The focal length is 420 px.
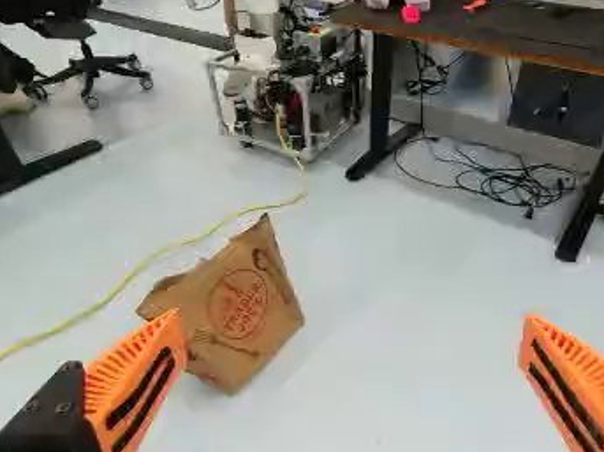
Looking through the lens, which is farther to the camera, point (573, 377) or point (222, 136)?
point (222, 136)

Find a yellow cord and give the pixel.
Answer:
[60, 328]

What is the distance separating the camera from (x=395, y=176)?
1.755 meters

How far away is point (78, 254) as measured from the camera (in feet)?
5.010

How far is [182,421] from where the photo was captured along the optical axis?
1.027 meters

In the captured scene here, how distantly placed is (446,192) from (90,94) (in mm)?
2131

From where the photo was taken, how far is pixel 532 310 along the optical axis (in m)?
1.165

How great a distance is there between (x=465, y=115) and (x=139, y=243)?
1490mm

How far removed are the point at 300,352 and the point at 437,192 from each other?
88.5cm

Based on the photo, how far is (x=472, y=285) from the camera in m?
1.261

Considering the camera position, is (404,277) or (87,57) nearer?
(404,277)

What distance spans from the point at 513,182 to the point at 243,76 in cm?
124.9

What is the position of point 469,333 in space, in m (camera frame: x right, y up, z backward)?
(0.469, -0.302, -1.129)

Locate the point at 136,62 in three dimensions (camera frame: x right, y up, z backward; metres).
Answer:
(-1.052, 1.053, -2.875)

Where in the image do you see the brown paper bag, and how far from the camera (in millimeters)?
(238,306), 1068 millimeters

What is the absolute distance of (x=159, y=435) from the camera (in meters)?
1.006

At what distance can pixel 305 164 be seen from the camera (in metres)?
1.874

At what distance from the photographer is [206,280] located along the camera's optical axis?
1008 mm

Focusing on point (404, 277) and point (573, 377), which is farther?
point (404, 277)
